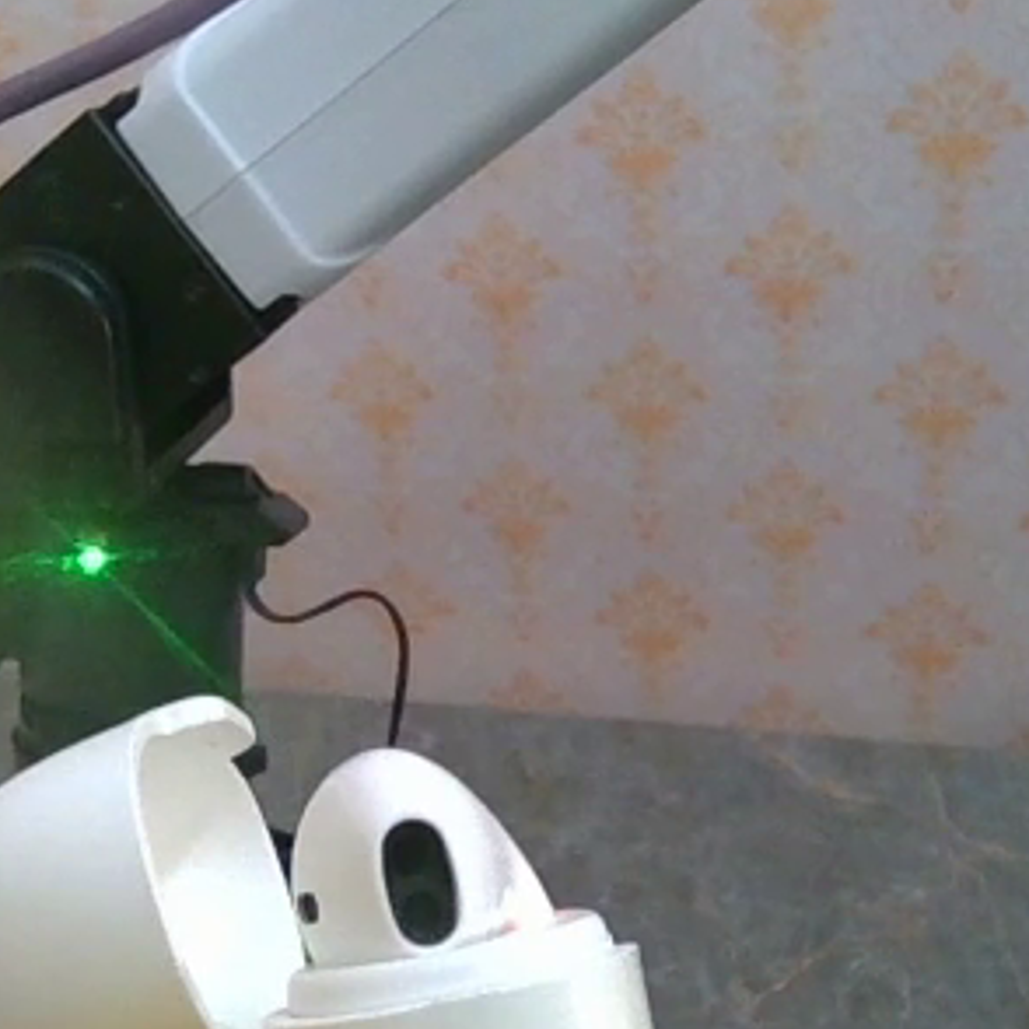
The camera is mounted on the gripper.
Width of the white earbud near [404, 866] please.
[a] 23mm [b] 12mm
b
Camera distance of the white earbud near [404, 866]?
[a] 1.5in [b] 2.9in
b
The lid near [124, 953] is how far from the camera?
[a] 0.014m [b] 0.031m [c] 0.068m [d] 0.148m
c
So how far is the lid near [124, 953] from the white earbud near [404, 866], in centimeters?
1.5cm
